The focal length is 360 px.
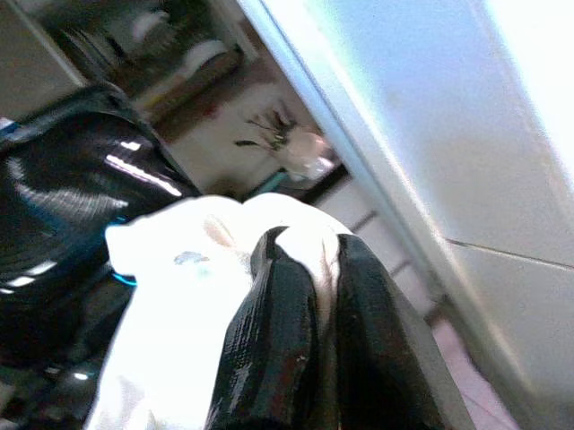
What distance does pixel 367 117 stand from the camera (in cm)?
28.6

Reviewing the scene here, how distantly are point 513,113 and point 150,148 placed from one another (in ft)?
2.397

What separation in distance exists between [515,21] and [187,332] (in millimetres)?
166

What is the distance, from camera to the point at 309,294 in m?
0.068

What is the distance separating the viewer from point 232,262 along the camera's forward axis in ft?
0.347

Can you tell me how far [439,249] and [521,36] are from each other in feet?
0.660

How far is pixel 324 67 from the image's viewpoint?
28.4cm

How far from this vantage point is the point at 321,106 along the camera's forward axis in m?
0.301

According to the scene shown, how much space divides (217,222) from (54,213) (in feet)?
2.357

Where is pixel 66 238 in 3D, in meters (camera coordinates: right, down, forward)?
(-0.430, 0.054, 0.706)

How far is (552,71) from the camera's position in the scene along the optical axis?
0.148m

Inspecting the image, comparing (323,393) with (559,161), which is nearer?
(323,393)

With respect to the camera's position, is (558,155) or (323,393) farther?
(558,155)

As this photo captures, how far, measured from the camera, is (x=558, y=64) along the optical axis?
0.486 feet

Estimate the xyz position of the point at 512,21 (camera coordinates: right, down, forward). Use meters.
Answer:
(0.090, -0.075, 0.141)

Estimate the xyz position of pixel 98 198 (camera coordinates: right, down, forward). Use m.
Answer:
(-0.373, -0.026, 0.718)

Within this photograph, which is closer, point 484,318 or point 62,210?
point 484,318

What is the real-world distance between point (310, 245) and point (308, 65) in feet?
0.794

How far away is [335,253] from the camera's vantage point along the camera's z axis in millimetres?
83

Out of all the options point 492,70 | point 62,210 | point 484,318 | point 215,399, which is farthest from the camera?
point 62,210

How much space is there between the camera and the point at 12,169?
67.8cm

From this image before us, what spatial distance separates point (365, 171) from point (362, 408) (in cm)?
25.9

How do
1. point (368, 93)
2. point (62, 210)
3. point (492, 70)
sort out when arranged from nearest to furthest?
point (492, 70) → point (368, 93) → point (62, 210)
